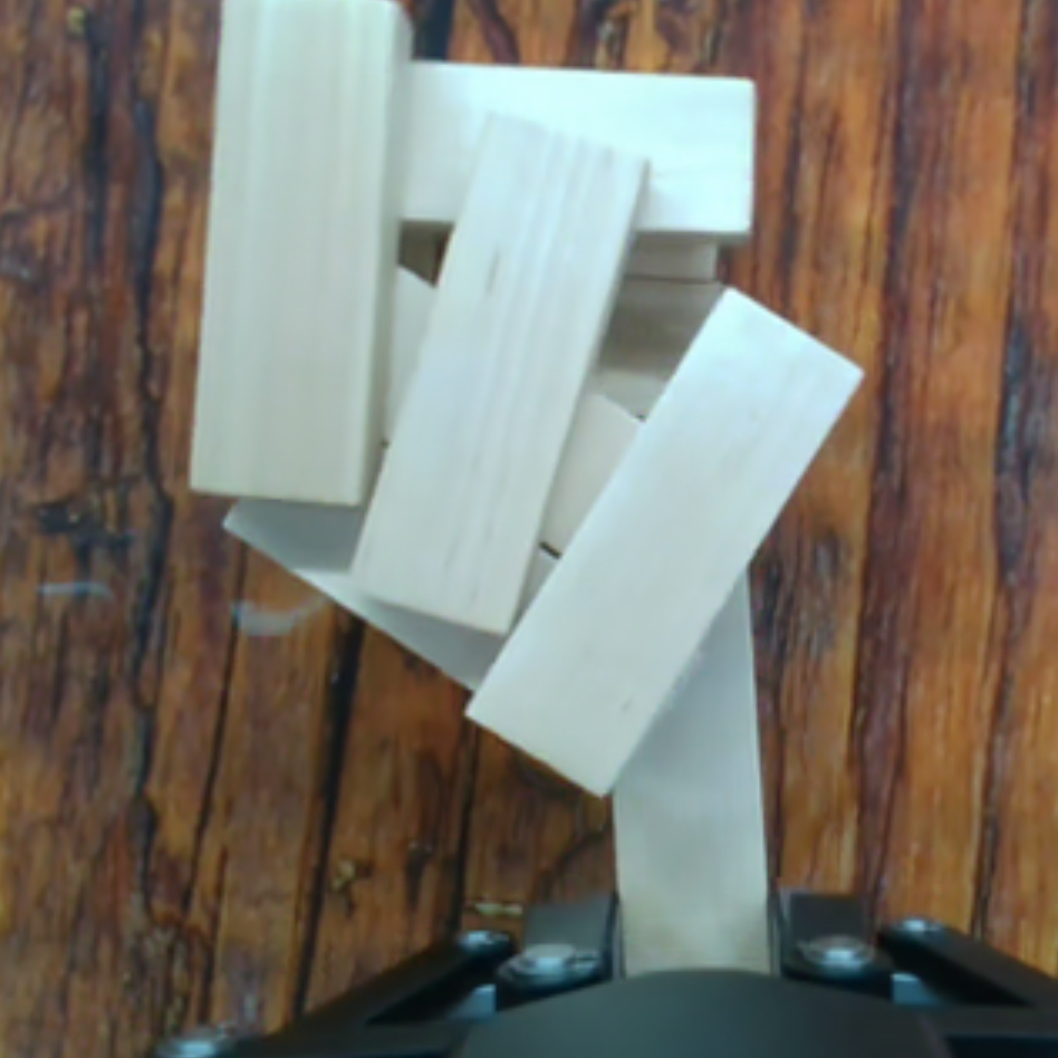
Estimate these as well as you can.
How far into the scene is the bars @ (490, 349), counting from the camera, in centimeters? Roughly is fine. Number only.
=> 23
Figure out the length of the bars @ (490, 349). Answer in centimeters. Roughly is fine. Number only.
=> 8
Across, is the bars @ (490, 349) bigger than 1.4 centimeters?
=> yes
